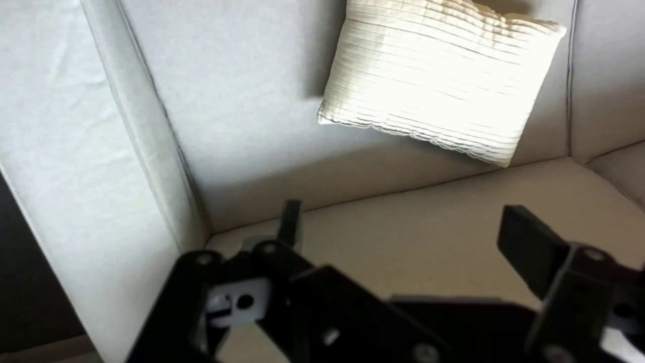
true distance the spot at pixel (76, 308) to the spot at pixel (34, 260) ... 73 centimetres
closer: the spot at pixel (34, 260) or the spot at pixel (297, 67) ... The spot at pixel (297, 67)
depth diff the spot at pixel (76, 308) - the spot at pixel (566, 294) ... 62 centimetres
